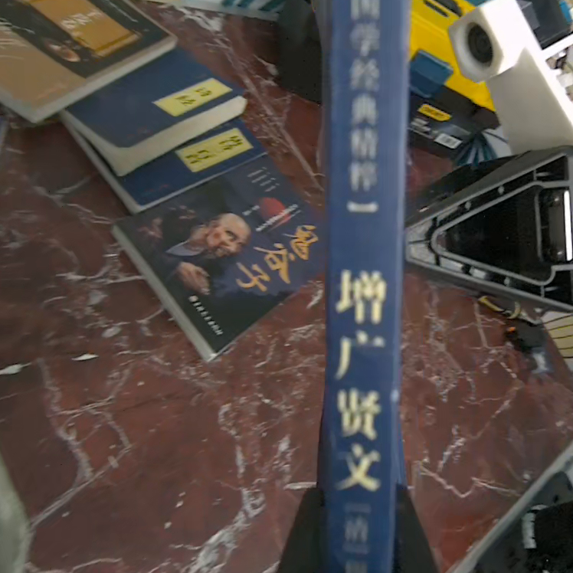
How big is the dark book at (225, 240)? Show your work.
Actual span ≈ 14.4 cm
Opposite edges: (188, 191), (275, 306)
Apparent span = √((275 − 188)² + (306 − 191)²) = 144 px
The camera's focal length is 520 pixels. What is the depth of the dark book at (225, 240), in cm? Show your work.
Distance = focal length × actual span / apparent span = 520 × 14.4 / 144 = 52.0 cm
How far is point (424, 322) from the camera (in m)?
0.661
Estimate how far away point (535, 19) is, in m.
0.245
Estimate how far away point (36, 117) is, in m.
0.468
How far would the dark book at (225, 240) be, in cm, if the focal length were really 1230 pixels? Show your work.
Distance = focal length × actual span / apparent span = 1230 × 14.4 / 144 = 123.0 cm
